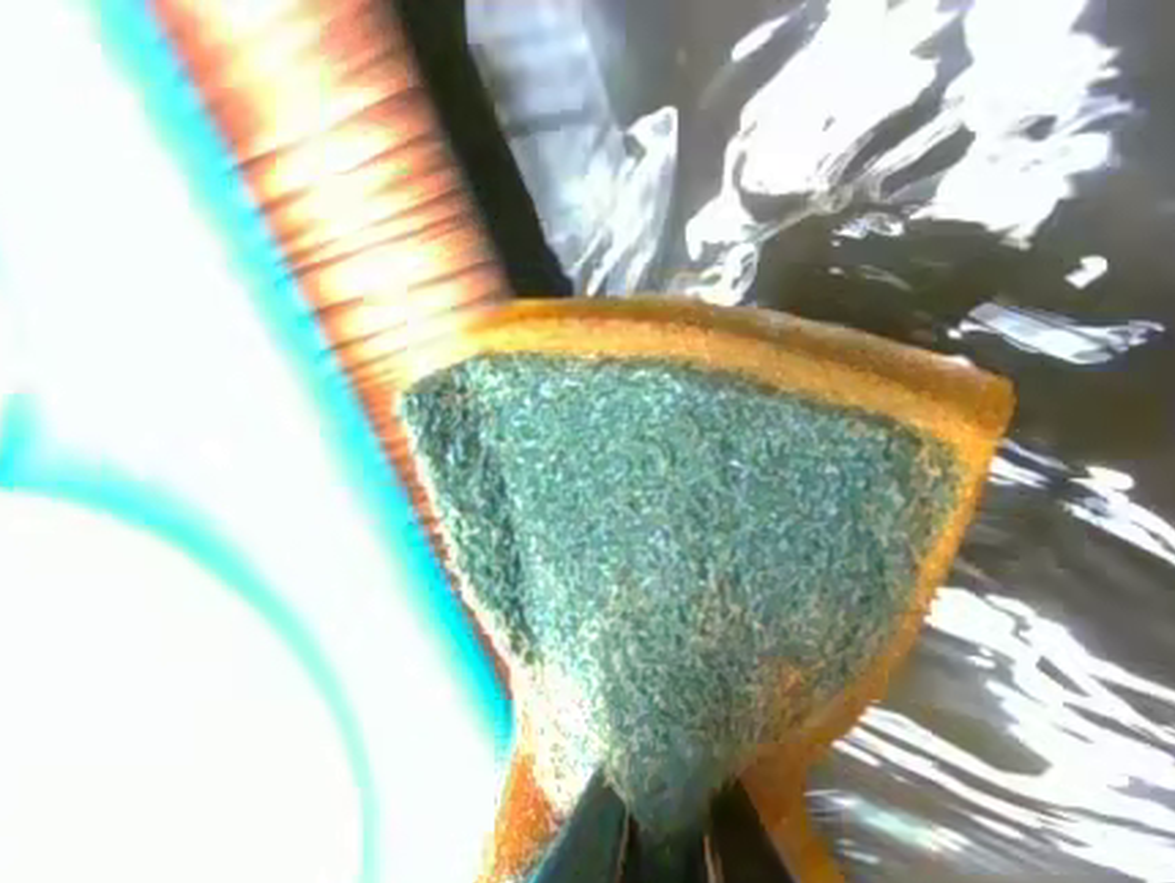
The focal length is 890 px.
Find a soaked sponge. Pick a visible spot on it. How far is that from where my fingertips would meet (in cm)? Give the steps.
Where the fingertips would meet: at (659, 814), depth ≈ 9.5 cm
Soaked sponge: at (689, 515), depth ≈ 9.8 cm
Forward = object depth - fingertip depth = 9.8 - 9.5 = 0.3 cm
Right of the fingertips ≈ 0.3 cm
Down from the fingertips ≈ -3.2 cm
Distance = √(forward² + right² + down²) = √(0.3² + 0.3² + (-3.2)²) = 3.2 cm
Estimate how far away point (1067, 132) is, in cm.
13.0
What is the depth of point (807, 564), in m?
0.10
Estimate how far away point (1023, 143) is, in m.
0.13
